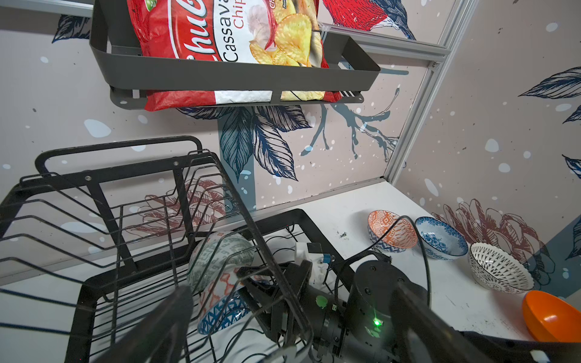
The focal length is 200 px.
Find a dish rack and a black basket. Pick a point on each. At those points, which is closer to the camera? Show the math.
Dish rack: pixel (150, 269), depth ≈ 36.6 cm
Black basket: pixel (130, 76), depth ≈ 21.0 cm
Compare the depths: 21.0 < 36.6
Closer to the camera: black basket
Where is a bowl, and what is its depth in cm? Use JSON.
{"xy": [436, 232], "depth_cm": 55.5}
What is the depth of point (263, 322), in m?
0.264
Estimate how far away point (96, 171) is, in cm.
24.9
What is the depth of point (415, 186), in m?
0.769
